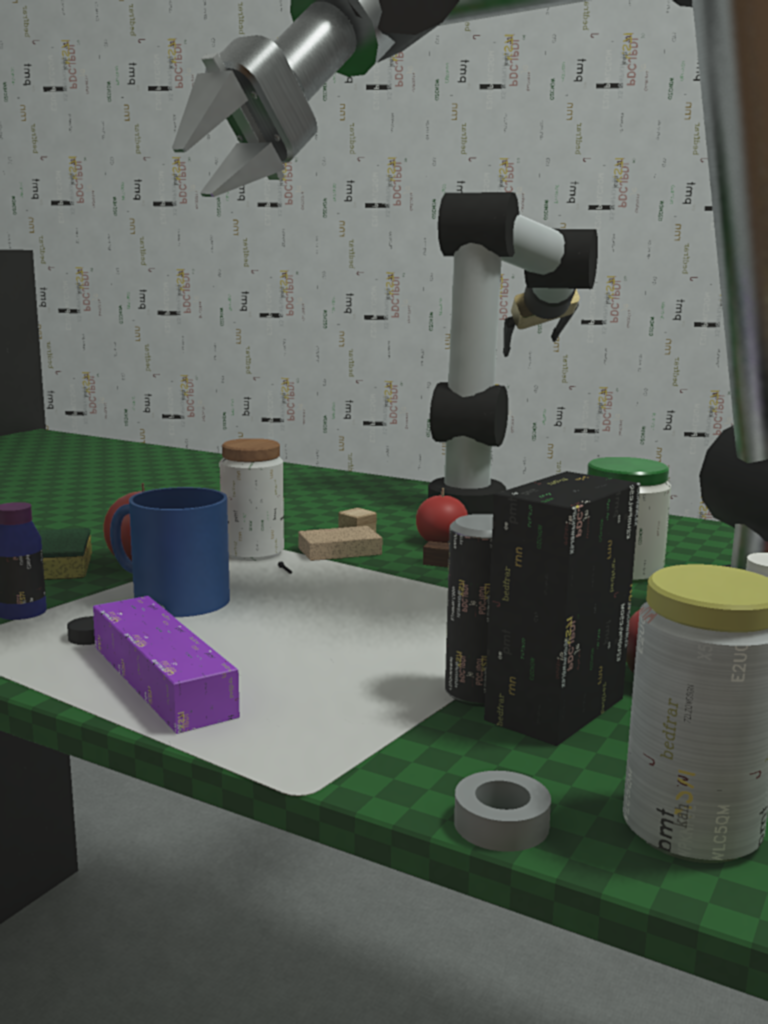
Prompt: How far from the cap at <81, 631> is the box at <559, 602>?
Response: 0.410 meters

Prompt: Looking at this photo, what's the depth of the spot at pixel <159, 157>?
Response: 3.275 meters

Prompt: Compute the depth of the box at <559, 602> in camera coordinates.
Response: 0.643 meters

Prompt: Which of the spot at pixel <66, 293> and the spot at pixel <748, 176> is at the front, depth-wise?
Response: the spot at pixel <748, 176>

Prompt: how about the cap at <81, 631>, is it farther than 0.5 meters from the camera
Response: yes

